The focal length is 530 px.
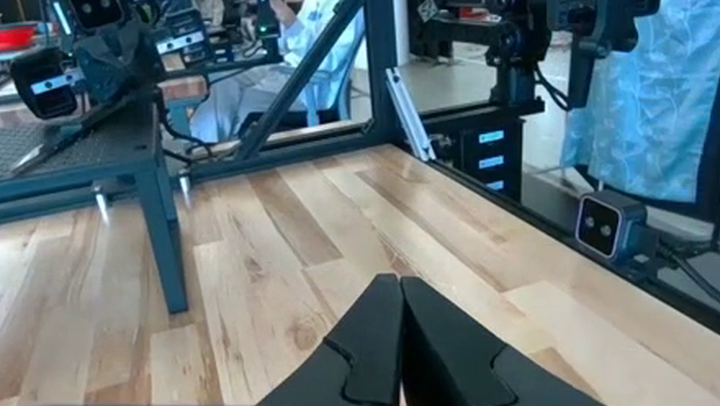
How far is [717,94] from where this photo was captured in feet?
7.092

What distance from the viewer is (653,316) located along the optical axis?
1.225 feet

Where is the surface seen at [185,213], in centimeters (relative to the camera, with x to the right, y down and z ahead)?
(-21.3, 1.3, 64.5)

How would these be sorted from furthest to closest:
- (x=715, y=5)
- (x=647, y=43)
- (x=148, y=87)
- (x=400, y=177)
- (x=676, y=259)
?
1. (x=647, y=43)
2. (x=715, y=5)
3. (x=400, y=177)
4. (x=148, y=87)
5. (x=676, y=259)

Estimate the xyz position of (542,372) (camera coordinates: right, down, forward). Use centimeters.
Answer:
(2.3, 2.2, 6.7)

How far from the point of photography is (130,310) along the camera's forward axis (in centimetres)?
45.1

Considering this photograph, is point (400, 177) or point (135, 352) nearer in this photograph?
point (135, 352)

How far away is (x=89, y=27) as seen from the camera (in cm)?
50.7

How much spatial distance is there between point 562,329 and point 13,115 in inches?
63.35

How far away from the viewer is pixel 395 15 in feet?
2.515

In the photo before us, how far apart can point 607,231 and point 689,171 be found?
2.269 m

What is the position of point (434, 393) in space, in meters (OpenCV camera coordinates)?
(0.011, 0.028, 0.077)

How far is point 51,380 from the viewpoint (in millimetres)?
371

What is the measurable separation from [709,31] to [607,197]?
218.9 centimetres

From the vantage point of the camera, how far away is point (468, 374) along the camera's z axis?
6.6cm

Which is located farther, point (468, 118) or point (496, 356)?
point (468, 118)

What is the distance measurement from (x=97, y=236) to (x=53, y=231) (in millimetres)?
71

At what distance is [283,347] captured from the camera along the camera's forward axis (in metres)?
0.381

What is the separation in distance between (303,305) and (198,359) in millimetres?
93

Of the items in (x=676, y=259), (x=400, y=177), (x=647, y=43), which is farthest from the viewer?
(x=647, y=43)

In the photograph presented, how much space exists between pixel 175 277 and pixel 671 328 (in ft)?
1.211

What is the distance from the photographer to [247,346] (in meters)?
0.387

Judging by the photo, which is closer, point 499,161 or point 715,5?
point 499,161
